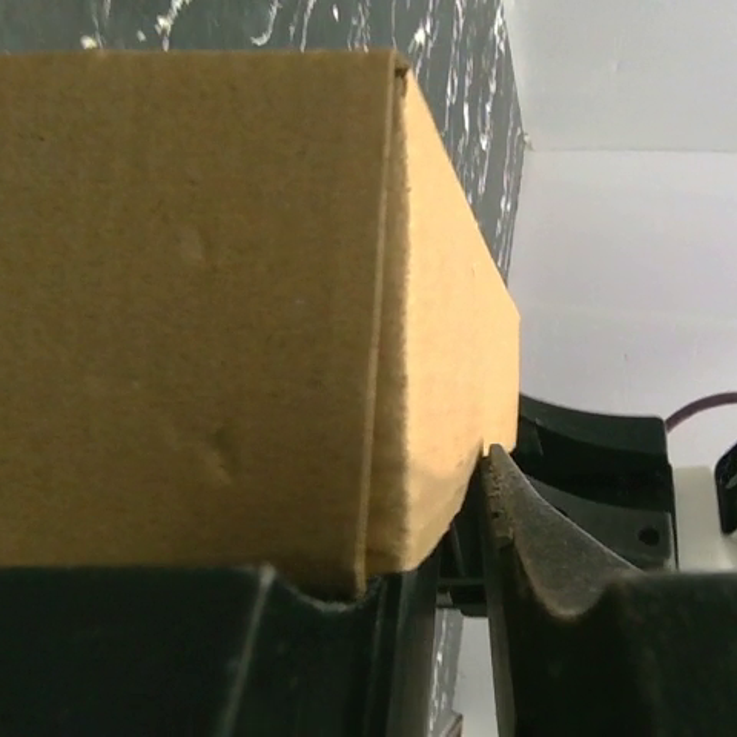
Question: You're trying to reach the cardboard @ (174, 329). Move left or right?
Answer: left

